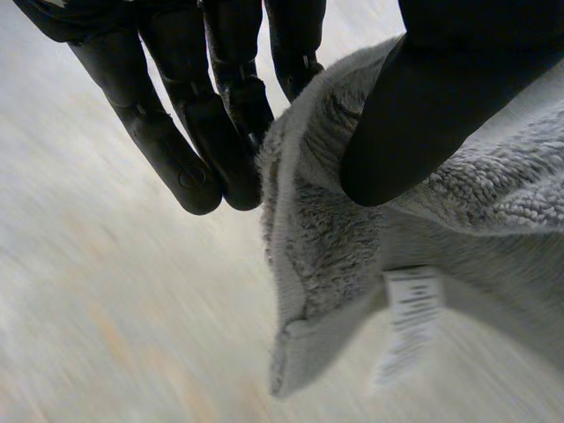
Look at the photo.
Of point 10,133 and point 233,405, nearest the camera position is point 233,405.
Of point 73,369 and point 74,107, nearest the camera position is point 73,369.
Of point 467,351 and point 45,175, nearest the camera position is point 467,351.
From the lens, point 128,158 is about 57.5 cm away.
